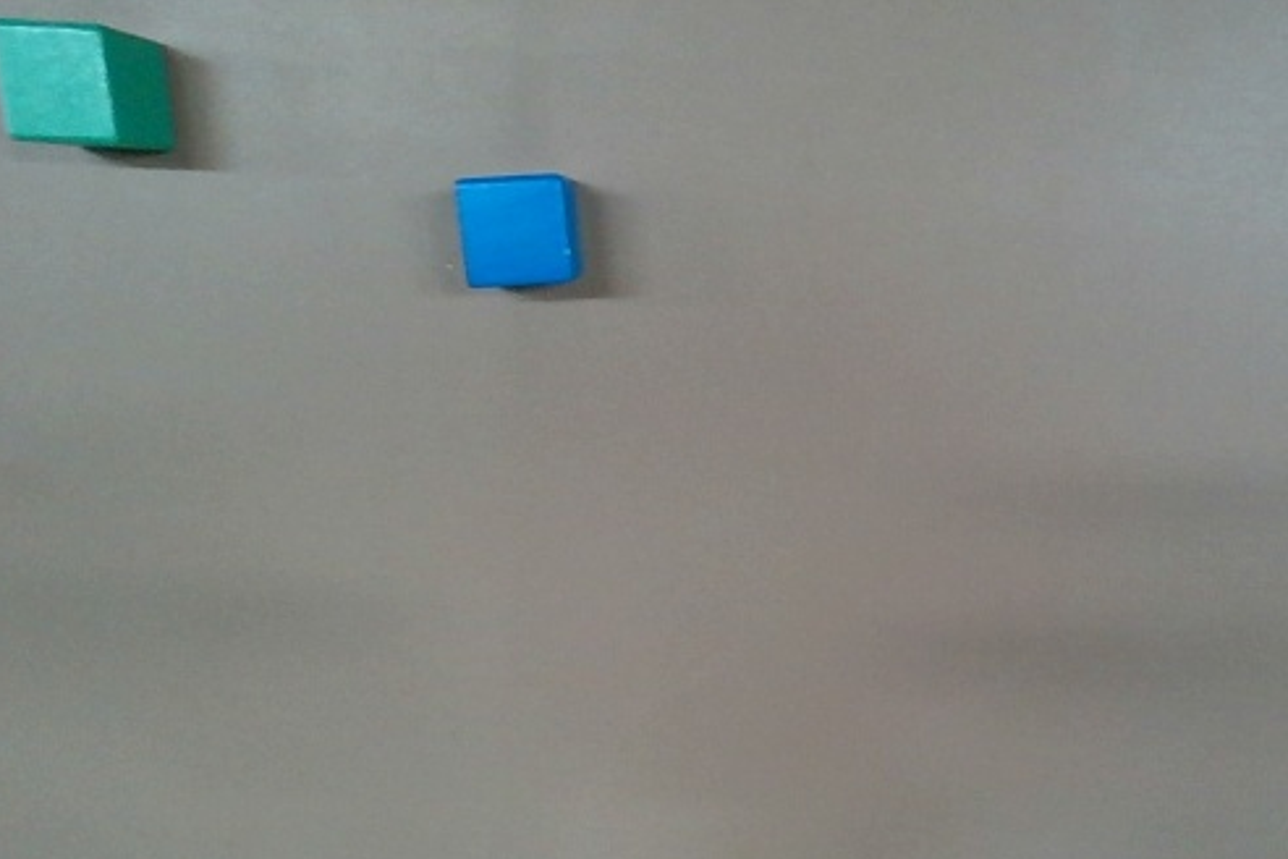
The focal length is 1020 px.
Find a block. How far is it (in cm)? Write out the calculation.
Position in the image: (87, 85)
Opposite edges: (77, 141), (85, 24)
Span in the image = √((85 - 77)² + (141 - 24)²) = 117 px
Real span ≈ 5.0 cm
Distance from the camera = focal length × real span / span in the image = 1020 × 5.0 / 117 = 43.6 cm
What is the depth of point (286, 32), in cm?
49.1
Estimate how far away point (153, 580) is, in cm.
56.9
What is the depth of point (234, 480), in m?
0.554
